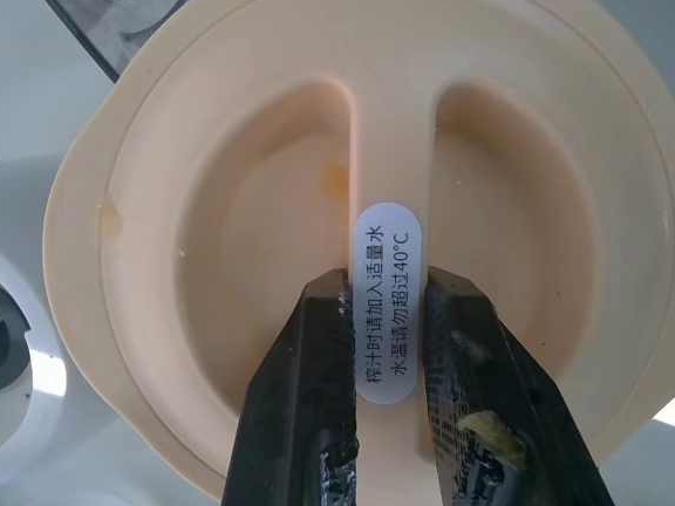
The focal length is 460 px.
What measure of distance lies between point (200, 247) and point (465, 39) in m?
0.070

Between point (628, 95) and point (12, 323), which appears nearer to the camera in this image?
point (628, 95)

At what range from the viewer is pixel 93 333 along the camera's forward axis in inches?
3.90

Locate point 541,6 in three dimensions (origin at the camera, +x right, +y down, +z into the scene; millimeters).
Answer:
(41, -50, 92)

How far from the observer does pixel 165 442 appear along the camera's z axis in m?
0.104

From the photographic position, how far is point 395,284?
0.090 m

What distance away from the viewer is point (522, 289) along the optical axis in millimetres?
108

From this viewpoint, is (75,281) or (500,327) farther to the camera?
(75,281)

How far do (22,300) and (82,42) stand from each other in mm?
188

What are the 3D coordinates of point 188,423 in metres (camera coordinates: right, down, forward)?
(-0.033, 0.038, 0.102)

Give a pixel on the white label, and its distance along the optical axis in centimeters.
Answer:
(386, 303), 9.1 centimeters

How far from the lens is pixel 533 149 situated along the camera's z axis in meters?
0.098

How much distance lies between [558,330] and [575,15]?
0.219 feet

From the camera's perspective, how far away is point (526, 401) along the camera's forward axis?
0.063 m

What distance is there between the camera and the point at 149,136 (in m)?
0.094

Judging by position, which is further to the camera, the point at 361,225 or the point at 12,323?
the point at 12,323

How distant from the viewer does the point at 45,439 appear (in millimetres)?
152

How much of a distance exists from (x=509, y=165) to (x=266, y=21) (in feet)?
0.200
